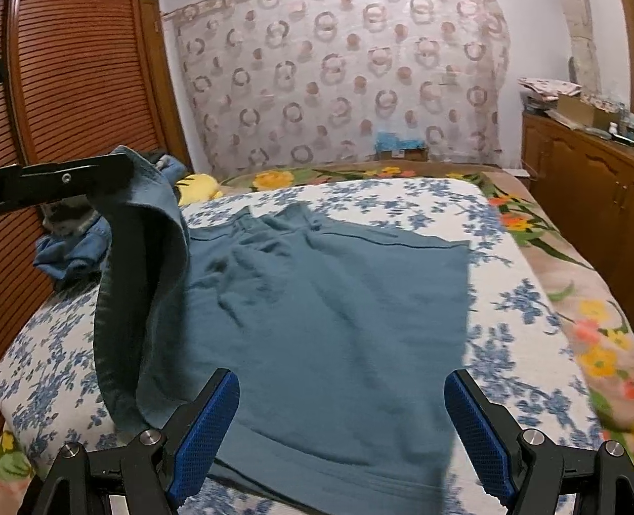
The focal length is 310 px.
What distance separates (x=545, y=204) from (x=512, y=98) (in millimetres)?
773

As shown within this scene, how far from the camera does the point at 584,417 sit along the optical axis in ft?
0.380

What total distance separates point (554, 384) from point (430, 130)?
81.26 inches

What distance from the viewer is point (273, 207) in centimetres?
45.6

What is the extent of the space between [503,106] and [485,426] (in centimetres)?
229.5

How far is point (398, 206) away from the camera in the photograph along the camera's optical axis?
15.29 inches

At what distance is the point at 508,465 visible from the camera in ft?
0.179

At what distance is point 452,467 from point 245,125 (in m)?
2.329

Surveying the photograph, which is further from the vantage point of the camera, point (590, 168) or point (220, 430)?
point (590, 168)

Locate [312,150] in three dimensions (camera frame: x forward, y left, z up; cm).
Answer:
(213.4, 4.0, 75.7)

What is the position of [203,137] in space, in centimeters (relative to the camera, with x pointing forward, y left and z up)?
(220.6, 88.3, 93.9)

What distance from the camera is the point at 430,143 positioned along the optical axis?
6.328ft

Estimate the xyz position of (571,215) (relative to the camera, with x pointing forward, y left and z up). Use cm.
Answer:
(126.2, -134.2, 27.1)

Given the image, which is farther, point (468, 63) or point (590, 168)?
point (468, 63)

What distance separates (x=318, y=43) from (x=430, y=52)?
2.372 ft

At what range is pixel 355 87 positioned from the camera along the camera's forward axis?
1.851 m

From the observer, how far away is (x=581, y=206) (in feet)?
3.807

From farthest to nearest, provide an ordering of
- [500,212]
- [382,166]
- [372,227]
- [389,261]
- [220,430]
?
[382,166] > [500,212] > [372,227] > [389,261] > [220,430]

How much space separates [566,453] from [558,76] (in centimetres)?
251.4

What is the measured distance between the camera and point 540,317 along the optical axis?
0.192 m

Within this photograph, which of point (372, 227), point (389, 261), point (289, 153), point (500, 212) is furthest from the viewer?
point (289, 153)

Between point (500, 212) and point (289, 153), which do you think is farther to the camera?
point (289, 153)

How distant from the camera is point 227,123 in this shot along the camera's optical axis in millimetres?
2117
